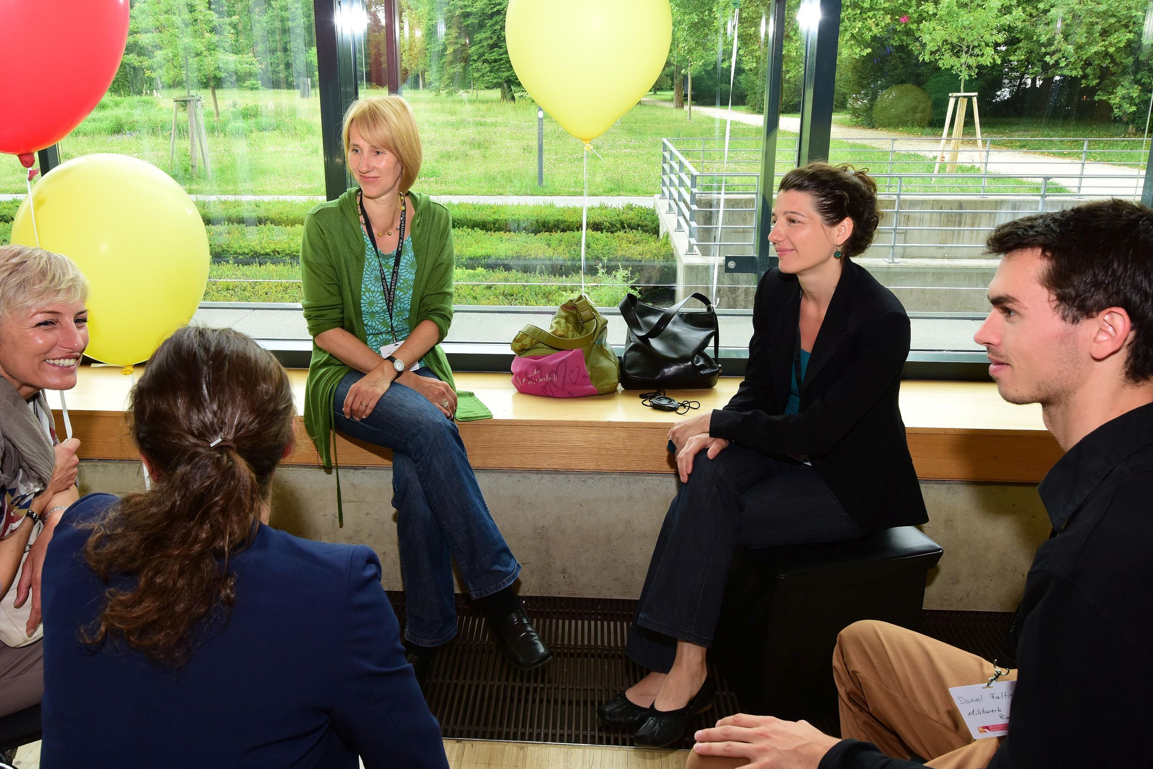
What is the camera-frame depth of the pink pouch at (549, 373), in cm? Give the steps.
Edge pixels: (512, 382), (588, 371)
True span across the view ≈ 23.5 cm
Apparent span = √((588 - 512)² + (382 - 371)²) = 77 px
Focal length ≈ 870 px
Distance from the camera = focal length × true span / apparent span = 870 × 23.5 / 77 = 265.5 cm
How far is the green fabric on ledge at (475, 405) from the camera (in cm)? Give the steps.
Edge pixels: (454, 414), (492, 414)
True span across the view ≈ 11.4 cm
Apparent span = 492 - 454 = 38 px
Distance from the camera = focal length × true span / apparent span = 870 × 11.4 / 38 = 261.0 cm
